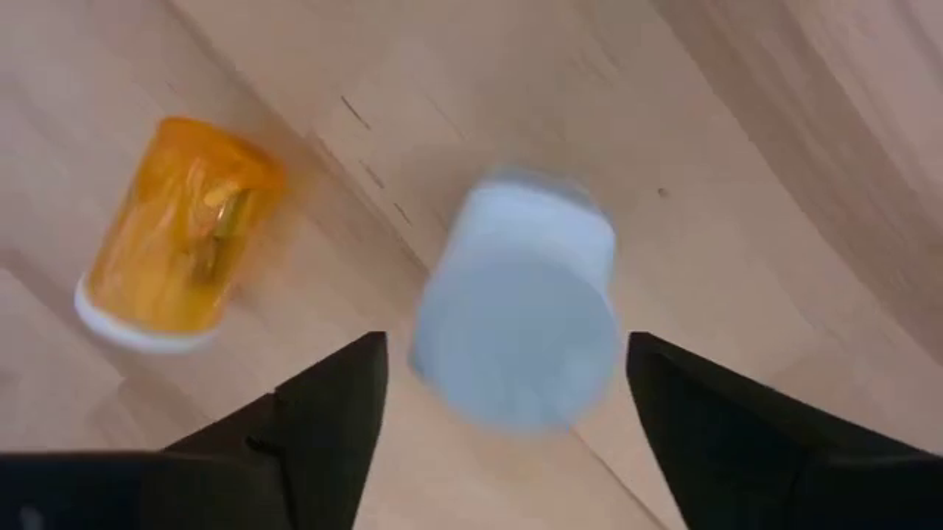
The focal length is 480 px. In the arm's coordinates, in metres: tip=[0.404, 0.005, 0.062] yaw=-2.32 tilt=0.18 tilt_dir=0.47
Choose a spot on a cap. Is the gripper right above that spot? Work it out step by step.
Cap: at (513, 331)
Where the gripper would land: (514, 350)
Error right in the picture ≈ 0.000 m
Error up in the picture ≈ 0.011 m
Picture right, in the arm's axes = (cos(yaw), sin(yaw)) = (cos(-2.32), sin(-2.32)) = (-0.681, -0.732)
Picture up, in the arm's axes = (-sin(yaw), cos(yaw)) = (0.732, -0.681)
Move = error right * picture right + error up * picture up = 0.000 * (-0.681, -0.732) + 0.011 * (0.732, -0.681) = (0.008, -0.007) m
Goal = tip + move = (0.404, 0.005) + (0.008, -0.007) = (0.412, -0.002) m
Length of the move = sqrt(0.008^2 + (-0.007)^2) = 0.011 m
Lined up (within 0.02 m)? 0.011 < 0.02, so yes
